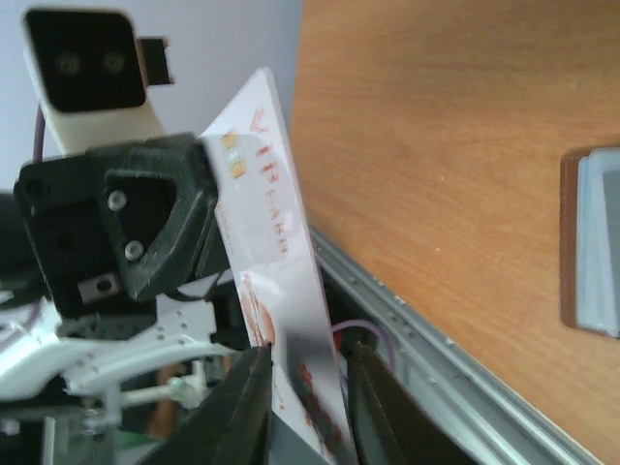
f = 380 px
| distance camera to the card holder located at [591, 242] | 20.4 centimetres |
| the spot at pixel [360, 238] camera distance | 44.3 centimetres |
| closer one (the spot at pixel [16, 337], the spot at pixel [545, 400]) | the spot at pixel [545, 400] |
